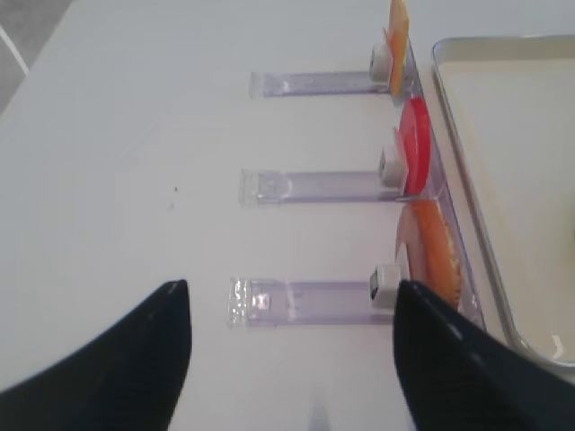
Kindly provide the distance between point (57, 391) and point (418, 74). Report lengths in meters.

The distance is about 0.488 m.

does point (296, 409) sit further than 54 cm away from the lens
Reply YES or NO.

NO

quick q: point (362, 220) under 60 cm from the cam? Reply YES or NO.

YES

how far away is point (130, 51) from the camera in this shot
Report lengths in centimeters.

Point (130, 51) sits about 55.1 cm away.

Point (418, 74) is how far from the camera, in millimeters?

491 mm from the camera.

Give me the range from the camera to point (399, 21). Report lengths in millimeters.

Its depth is about 417 mm.

